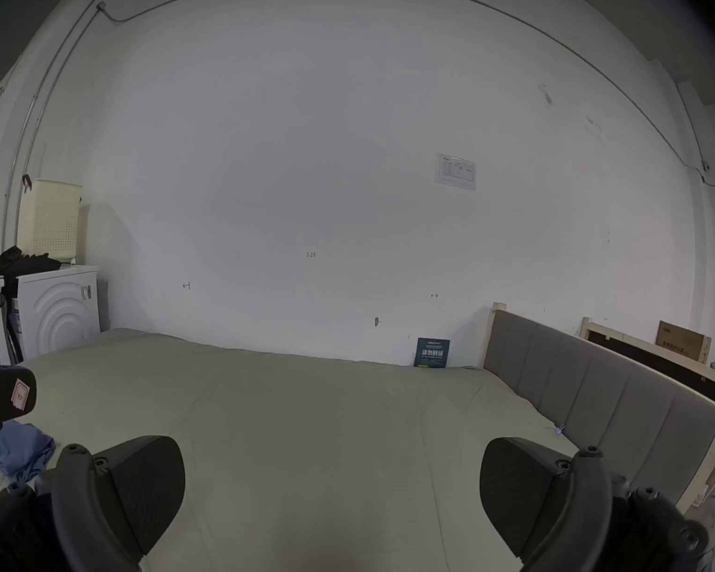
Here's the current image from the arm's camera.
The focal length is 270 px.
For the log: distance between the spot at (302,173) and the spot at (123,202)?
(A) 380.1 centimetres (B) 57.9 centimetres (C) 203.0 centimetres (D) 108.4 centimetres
D
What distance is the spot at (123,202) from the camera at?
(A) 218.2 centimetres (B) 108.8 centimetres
B
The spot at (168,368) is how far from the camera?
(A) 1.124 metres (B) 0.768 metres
B
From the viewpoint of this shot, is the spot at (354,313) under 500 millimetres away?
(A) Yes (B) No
B
